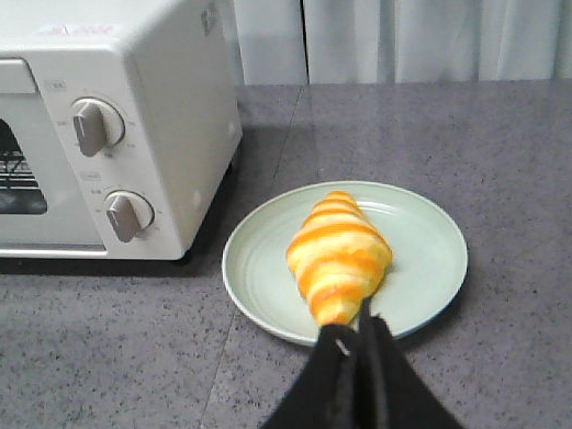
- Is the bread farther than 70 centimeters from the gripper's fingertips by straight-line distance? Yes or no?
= No
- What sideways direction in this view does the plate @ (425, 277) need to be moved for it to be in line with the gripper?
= left
